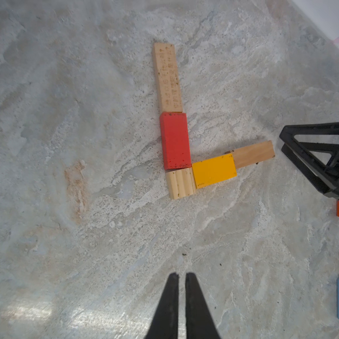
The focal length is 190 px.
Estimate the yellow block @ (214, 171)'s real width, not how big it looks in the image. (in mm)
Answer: Roughly 28mm.
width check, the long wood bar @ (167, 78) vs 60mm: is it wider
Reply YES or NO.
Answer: NO.
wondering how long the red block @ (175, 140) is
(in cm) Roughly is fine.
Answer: Roughly 6cm.
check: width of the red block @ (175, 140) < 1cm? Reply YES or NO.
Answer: NO.
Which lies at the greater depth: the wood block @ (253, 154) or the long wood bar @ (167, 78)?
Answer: The wood block.
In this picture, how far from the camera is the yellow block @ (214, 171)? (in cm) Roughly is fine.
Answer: Roughly 23cm.
